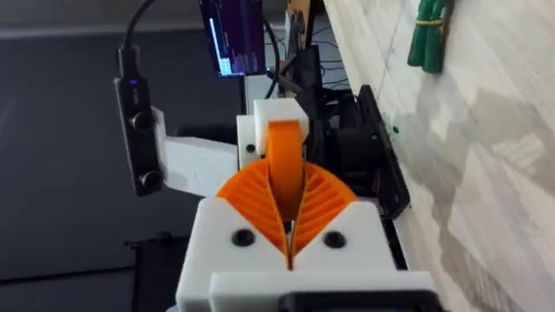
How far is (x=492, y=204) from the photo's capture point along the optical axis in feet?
0.814

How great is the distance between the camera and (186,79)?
3.108 meters

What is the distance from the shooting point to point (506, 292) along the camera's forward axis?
24.1 cm

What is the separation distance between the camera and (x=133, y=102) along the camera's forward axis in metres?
0.306

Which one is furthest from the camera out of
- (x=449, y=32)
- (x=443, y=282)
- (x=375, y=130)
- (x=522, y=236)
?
(x=375, y=130)

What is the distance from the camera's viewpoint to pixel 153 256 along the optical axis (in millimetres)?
1954

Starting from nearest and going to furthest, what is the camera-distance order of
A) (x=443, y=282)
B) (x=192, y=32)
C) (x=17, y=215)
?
1. (x=443, y=282)
2. (x=17, y=215)
3. (x=192, y=32)

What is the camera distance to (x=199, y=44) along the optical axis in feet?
11.031

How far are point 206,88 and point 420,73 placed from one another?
2.909m

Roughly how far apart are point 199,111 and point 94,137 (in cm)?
88.2

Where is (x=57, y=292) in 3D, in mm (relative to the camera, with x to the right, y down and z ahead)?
(-1473, 932, 2088)

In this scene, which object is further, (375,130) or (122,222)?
(122,222)

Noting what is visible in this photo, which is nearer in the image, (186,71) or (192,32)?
(186,71)

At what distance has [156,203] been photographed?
240.1 cm

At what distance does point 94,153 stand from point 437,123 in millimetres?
2801

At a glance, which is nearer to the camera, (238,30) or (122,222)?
(238,30)

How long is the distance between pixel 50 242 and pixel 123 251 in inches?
20.72

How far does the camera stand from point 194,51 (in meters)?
3.303

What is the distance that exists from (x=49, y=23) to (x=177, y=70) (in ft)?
4.085

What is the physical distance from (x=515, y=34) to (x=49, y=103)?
3.375 metres

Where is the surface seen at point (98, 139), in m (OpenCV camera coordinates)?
(-1.520, -0.104, 2.638)

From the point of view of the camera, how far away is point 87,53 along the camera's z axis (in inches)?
121.24

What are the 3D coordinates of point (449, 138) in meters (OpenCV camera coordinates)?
(0.158, -0.013, 0.298)
